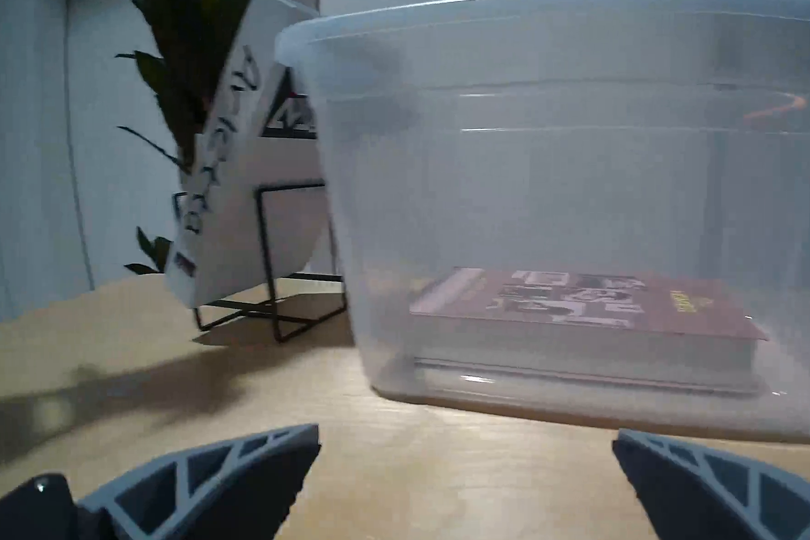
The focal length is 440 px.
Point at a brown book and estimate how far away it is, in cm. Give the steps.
Position in the image: (645, 328)
Endpoints: (409, 309), (764, 339)
Apparent span = sqrt((764 - 409)**2 + (339 - 309)**2) = 356 px
True span ~ 20.8 cm
Depth = focal length * true span / apparent span = 440 * 20.8 / 356 = 25.7 cm
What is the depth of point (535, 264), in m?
0.247
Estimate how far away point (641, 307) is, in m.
0.247
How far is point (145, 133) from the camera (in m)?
1.640
